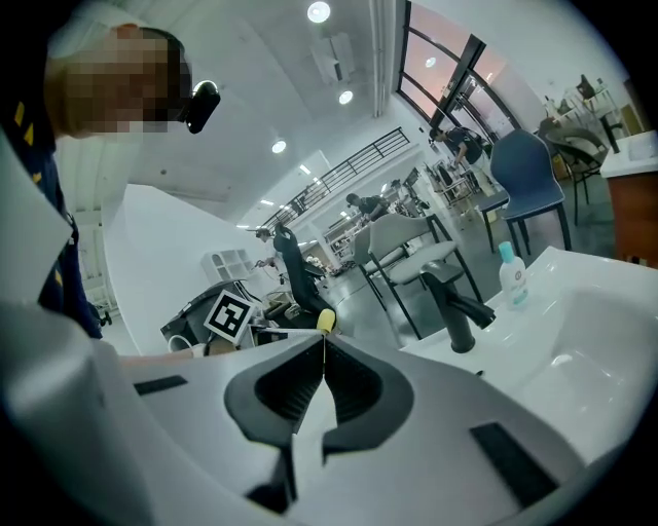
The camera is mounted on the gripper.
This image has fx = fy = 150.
Check whether the spot at (397, 328) lies at a greater depth than the spot at (245, 168). Answer: no
Check whether the spot at (255, 256) lies at a greater depth than the spot at (387, 119). Answer: no
Give me the depth of the spot at (346, 140). (in metres) Answer: Close to 5.16 m.
